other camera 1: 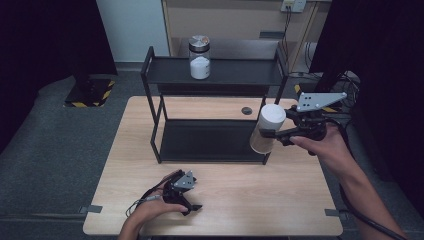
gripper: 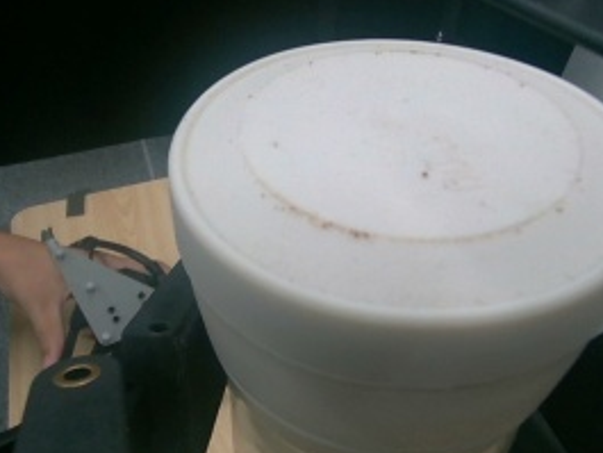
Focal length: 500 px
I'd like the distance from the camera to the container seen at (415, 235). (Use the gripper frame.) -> Roughly 0.054 meters from the viewpoint.
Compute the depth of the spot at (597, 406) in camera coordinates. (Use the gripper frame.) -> 0.073 meters or so.
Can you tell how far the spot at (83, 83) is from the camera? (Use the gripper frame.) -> Looks like 1.296 meters.
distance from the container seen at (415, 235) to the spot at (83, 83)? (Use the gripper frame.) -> Just about 1.412 meters.
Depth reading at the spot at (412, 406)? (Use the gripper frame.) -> Looks like 0.055 meters.
